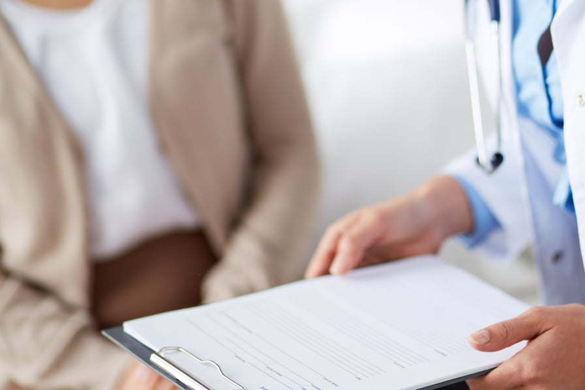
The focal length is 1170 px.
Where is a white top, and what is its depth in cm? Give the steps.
Location: (106, 104)
Edges: (84, 10), (140, 242)
Apparent size = √((140 − 84)² + (242 − 10)²) = 239 px
Actual size ≈ 24.2 cm
Distance = focal length × actual size / apparent size = 1170 × 24.2 / 239 = 118.5 cm
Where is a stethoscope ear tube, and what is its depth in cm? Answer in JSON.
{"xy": [472, 56], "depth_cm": 106.2}
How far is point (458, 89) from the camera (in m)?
1.459
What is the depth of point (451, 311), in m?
0.918
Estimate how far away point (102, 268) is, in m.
1.204
